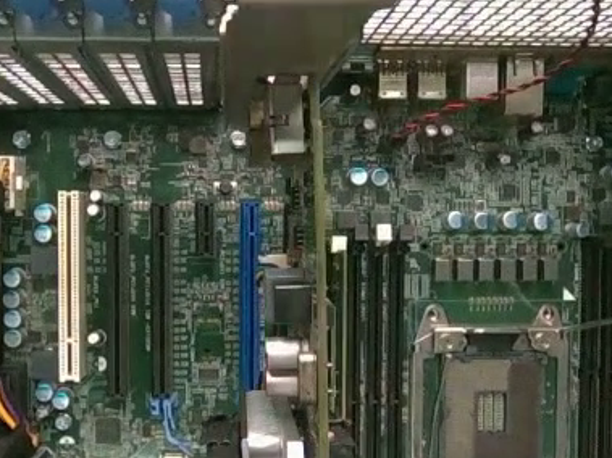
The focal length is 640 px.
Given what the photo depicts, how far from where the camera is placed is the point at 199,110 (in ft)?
0.969

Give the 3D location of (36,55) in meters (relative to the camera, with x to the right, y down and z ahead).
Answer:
(-0.086, -0.056, 0.196)

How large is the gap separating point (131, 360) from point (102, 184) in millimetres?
83

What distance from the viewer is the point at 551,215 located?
0.318m

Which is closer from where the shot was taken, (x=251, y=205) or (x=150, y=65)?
(x=150, y=65)

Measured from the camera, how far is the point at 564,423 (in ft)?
1.042

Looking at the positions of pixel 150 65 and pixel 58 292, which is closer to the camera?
pixel 150 65

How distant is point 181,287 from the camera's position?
0.960 feet

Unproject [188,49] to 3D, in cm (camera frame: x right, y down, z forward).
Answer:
(-3.7, -5.6, 19.7)

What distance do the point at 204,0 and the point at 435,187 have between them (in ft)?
0.529

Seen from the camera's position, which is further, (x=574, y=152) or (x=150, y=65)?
(x=574, y=152)

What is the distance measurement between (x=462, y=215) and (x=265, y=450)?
0.203m

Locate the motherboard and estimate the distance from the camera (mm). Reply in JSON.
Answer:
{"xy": [192, 178], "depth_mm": 294}

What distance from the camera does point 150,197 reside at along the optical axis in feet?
0.955

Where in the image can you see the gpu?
(318, 341)

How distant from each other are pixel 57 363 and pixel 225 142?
5.07 inches

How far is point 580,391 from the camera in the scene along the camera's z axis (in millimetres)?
318

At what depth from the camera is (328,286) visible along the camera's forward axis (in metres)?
0.297

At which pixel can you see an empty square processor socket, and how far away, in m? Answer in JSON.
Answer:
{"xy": [490, 412], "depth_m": 0.312}

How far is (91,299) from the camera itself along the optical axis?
28.6 centimetres
